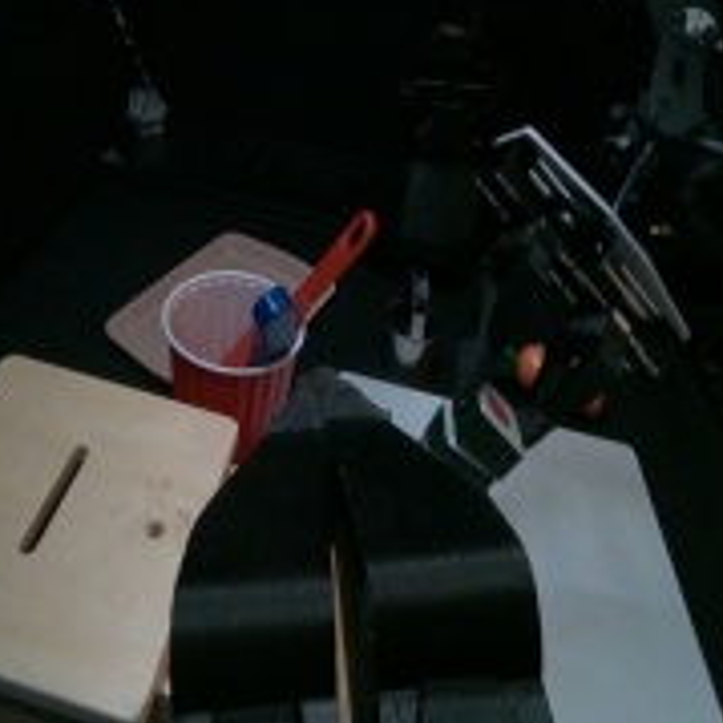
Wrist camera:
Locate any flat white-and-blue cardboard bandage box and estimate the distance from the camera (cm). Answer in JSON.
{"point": null, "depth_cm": null}

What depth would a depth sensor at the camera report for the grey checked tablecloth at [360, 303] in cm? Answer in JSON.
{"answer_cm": null}

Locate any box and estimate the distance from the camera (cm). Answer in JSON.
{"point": [14, 535], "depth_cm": 25.3}

